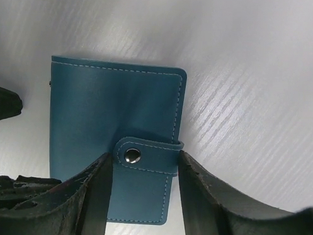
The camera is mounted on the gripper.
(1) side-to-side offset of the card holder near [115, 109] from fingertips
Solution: 0.017 metres to the left, more or less.
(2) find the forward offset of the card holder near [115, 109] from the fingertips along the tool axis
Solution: About 0.017 metres.
